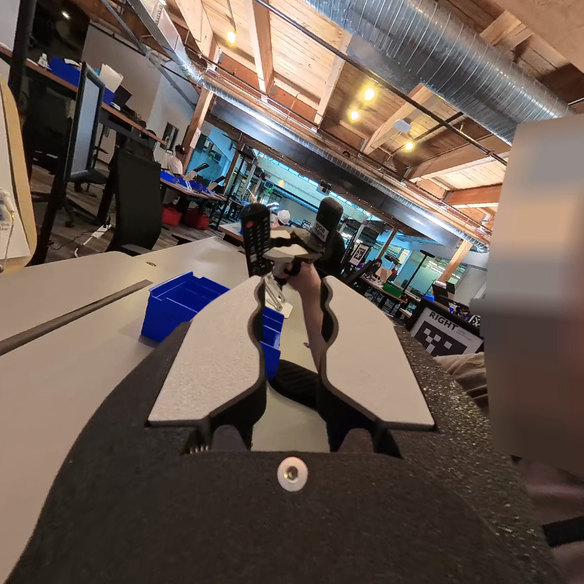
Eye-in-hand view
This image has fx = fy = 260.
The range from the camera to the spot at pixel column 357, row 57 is 92 inches.
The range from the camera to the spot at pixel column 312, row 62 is 167 inches.
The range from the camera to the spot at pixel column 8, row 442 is 11 inches.
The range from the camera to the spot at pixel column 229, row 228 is 85 inches.
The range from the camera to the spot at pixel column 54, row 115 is 89 inches.
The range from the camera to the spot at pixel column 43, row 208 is 105 inches.
